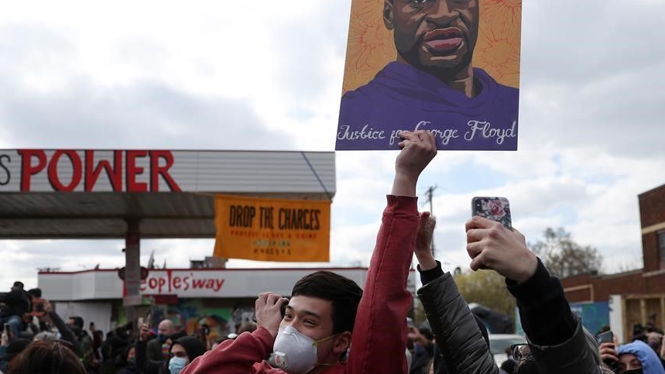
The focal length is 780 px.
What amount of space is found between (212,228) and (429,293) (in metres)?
20.4

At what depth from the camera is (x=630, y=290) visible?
41.2m

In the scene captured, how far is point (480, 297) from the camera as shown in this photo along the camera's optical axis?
74842mm

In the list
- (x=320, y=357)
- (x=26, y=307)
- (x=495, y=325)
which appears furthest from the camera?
(x=495, y=325)

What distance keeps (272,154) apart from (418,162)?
1446 centimetres

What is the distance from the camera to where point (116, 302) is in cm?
3879

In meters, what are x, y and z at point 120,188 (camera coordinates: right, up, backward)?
(-4.44, -0.03, -16.22)

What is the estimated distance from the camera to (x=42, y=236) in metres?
23.7

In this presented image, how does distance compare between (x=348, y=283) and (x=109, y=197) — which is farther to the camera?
(x=109, y=197)

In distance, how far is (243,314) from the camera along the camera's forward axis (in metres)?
35.1

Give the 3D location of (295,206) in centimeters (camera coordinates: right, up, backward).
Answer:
(-63, -33, -1312)

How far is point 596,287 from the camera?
46136mm

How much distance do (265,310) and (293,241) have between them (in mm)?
10310

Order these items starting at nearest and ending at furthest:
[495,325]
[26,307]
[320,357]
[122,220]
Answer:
[320,357] < [26,307] < [495,325] < [122,220]

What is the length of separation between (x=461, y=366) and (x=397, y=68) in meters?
1.17

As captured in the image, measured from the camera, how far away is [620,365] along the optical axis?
498 cm

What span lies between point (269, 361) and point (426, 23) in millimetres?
1349

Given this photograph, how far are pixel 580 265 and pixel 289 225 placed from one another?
72477 millimetres

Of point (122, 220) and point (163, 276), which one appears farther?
point (163, 276)

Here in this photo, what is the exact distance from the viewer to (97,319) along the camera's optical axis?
3876 cm

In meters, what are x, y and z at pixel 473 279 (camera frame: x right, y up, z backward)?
(14.11, -9.32, -78.51)

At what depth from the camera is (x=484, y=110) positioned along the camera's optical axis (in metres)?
2.81

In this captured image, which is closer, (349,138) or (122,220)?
(349,138)
